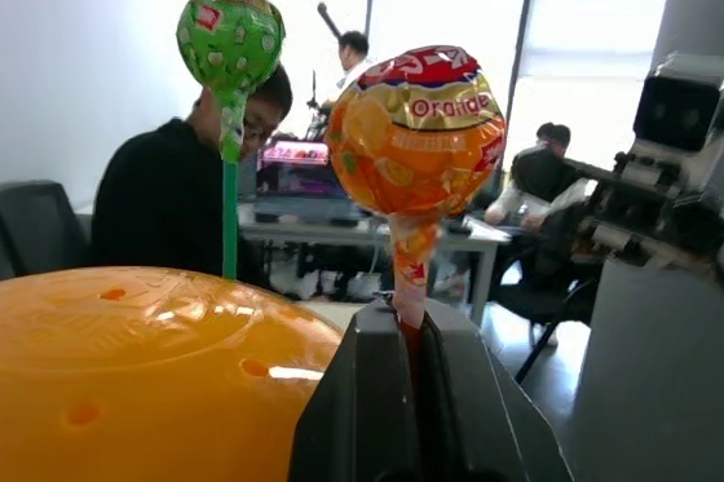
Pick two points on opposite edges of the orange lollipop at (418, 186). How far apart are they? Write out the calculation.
Actual size ~ 2.6 cm
Edge pixels: (368, 209), (504, 149)
Apparent size = sqrt((504 - 368)**2 + (209 - 149)**2) = 149 px
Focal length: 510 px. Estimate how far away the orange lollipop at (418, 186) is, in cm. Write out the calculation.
Distance = focal length * actual size / apparent size = 510 * 2.6 / 149 = 8.9 cm
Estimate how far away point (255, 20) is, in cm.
14.1
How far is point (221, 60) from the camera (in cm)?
14.2
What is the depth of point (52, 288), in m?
0.135
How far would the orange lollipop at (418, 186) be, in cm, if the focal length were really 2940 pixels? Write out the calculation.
Distance = focal length * actual size / apparent size = 2940 * 2.6 / 149 = 51.3 cm
